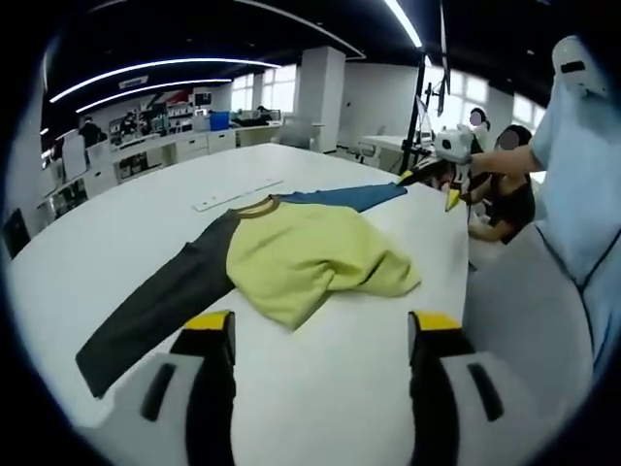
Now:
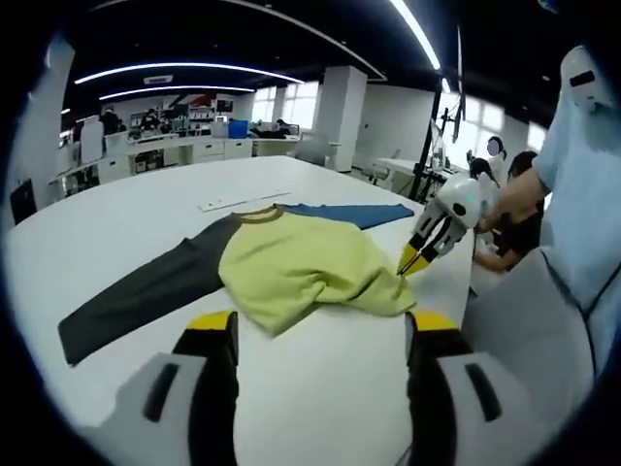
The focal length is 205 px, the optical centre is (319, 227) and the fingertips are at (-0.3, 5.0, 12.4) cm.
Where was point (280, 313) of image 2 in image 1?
[296, 307]
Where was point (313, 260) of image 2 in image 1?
[318, 249]
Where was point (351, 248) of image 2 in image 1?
[353, 232]
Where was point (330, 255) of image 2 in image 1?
[333, 242]
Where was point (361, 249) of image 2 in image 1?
[363, 233]
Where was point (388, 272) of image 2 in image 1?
[393, 254]
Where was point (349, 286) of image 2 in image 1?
[357, 272]
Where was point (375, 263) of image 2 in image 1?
[379, 246]
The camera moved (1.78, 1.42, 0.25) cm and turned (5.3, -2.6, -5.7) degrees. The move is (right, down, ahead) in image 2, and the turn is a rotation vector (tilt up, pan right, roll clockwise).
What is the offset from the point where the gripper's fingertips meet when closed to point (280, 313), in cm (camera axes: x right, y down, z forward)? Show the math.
Same point in image 1: (296, 307)
Lens distortion: small
Without the rotation = (296, 307) rotated by (-5.3, 2.6, 5.7) degrees = (296, 327)
Shift in x = 296 − 280 = 16 px
Pixels from centre = 296 − 319 = -23 px
Depth = (focal length × move right − pixels from centre × move ahead) ÷ shift = (205 × 1.78 − (-23) × 0.25) ÷ 16 = (364.9 − (-5.75)) ÷ 16 = 370.65 ÷ 16 = 23.2 cm
Right of the camera ≈ -4.7 cm
Down from the camera ≈ 10.6 cm
Offset = (right, down, depth) − fingertips = (-4.7, 10.6, 23.2) − (-0.3, 5.0, 12.4) = (-4.4, 5.6, 10.8) cm
Would the fingertips close on that exact spot? no
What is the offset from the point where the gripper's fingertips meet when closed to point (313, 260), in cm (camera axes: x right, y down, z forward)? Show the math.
Same point in image 1: (318, 249)
Lens distortion: small
Without the rotation = (318, 249) rotated by (-5.3, 2.6, 5.7) degrees = (324, 269)
Shift in x = 324 − 313 = 11 px
Pixels from centre = 324 − 319 = 5 px
Depth = (focal length × move right − pixels from centre × move ahead) ÷ shift = (205 × 1.78 − 5 × 0.25) ÷ 11 = (364.9 − 1.25) ÷ 11 = 363.65 ÷ 11 = 33.1 cm
Right of the camera ≈ -0.9 cm
Down from the camera ≈ 5.5 cm
Offset = (right, down, depth) − fingertips = (-0.9, 5.5, 33.1) − (-0.3, 5.0, 12.4) = (-0.6, 0.5, 20.7) cm
Would the fingertips close on that exact spot? no
